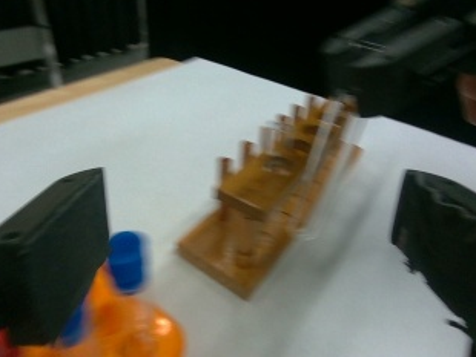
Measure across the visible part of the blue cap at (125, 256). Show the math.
Actual span ≈ 2.1 cm
Edge pixels: (125, 232), (125, 293)
Span in pixels = 293 - 232 = 61 px
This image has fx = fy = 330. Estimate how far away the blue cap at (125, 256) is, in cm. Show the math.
Depth = focal length × actual span / span in pixels = 330 × 2.1 / 61 = 11.4 cm
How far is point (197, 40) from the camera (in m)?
1.34
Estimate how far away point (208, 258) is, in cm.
24.5
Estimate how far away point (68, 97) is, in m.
0.52
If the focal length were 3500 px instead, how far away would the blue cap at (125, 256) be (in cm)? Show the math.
Depth = focal length × actual span / span in pixels = 3500 × 2.1 / 61 = 120.5 cm
